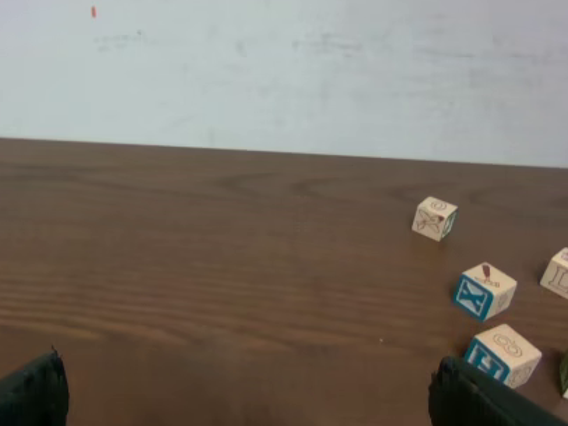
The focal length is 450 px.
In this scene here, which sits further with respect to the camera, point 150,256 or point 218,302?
point 150,256

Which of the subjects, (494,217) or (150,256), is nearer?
(150,256)

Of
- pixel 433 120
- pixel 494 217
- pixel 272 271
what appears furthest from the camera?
pixel 433 120

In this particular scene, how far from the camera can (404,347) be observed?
1.091 feet

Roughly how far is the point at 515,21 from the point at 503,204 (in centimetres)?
21.9

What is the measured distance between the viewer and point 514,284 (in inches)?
14.22

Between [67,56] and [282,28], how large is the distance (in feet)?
0.90

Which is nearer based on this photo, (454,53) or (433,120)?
(454,53)

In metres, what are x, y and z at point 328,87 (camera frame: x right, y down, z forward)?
(0.056, -0.161, 0.590)

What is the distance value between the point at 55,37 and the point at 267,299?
43.7 cm

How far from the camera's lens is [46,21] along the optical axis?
537 millimetres

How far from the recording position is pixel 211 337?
32.5 centimetres

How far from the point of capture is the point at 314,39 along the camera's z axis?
22.07 inches

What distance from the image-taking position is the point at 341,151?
0.63 metres

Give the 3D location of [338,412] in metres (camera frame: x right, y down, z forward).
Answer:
(0.033, 0.123, 0.280)

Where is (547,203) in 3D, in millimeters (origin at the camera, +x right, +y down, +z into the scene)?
(307, -11, 552)

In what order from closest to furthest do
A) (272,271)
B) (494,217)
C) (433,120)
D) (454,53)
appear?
1. (272,271)
2. (494,217)
3. (454,53)
4. (433,120)

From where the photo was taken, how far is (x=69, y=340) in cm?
30.8

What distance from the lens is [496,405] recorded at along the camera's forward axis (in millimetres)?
74

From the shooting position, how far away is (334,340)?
0.33 m

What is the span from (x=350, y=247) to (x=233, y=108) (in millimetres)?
269

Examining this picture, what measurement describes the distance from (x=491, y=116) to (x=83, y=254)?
1.734 feet

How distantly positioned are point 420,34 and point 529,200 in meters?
0.24
